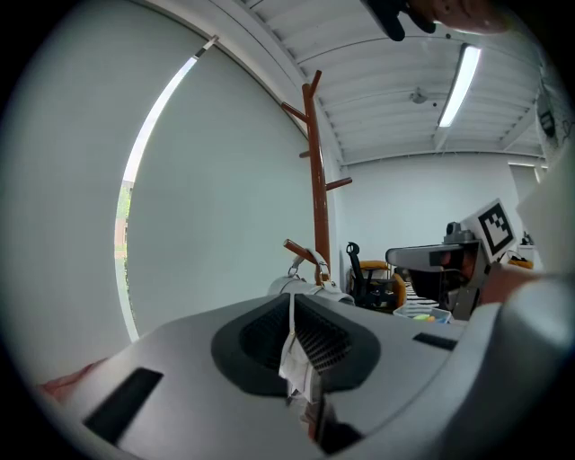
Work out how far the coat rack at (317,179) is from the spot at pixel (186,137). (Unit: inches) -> roughly 23.2 in
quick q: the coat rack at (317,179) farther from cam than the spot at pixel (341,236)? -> no
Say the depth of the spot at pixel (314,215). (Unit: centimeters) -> roughly 30.0 cm
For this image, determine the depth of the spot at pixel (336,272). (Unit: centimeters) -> roughly 169.7 cm
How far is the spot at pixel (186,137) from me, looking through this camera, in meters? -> roughly 0.432 m
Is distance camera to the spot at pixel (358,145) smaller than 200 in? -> yes
